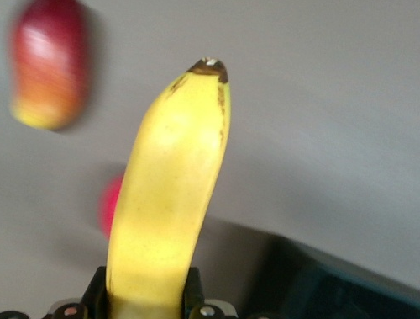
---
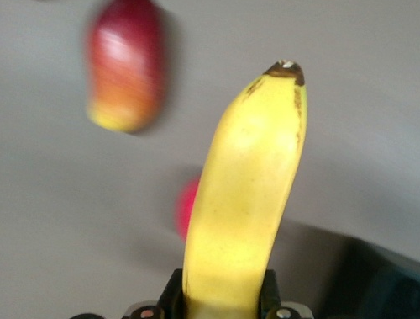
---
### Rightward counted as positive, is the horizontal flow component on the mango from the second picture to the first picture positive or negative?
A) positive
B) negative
B)

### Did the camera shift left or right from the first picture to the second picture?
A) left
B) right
A)

